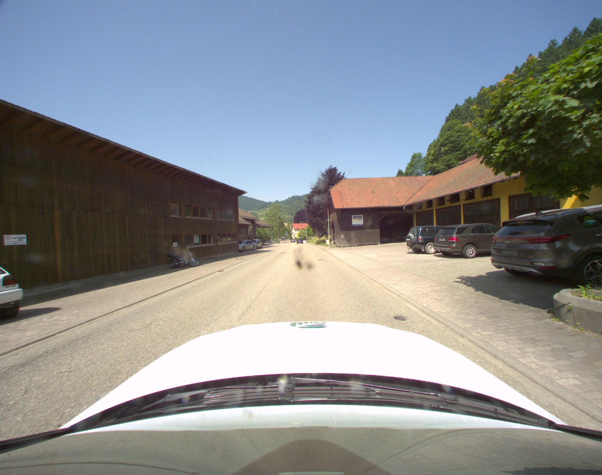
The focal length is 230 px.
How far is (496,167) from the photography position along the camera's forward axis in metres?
3.83

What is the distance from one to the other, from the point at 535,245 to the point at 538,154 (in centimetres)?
270

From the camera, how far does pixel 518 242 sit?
513 cm

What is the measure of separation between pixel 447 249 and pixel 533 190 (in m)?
9.01

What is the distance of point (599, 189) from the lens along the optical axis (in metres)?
11.0

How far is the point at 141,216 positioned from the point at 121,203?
144cm

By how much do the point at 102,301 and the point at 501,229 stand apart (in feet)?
35.7

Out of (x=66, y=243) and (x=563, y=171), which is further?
(x=66, y=243)

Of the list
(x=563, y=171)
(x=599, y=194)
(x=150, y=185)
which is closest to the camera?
(x=563, y=171)

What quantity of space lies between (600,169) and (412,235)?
478 inches

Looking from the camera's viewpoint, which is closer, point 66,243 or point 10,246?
point 10,246

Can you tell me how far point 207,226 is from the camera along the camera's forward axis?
68.3 feet

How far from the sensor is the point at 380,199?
26.5 m

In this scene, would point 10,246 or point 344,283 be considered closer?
point 344,283

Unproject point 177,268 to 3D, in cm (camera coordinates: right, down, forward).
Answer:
(-871, 216, 1530)

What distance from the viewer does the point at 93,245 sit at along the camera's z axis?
11.5m

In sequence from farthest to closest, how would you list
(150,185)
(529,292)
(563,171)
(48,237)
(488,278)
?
(150,185), (48,237), (488,278), (529,292), (563,171)

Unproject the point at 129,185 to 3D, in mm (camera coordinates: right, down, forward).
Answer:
(-10459, -2992, 13404)

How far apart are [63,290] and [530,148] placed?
609 inches

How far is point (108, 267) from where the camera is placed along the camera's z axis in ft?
39.9

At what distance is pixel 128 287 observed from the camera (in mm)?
8098

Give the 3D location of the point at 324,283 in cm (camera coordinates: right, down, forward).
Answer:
(63, 152, 733)

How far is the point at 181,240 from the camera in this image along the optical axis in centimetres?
1760
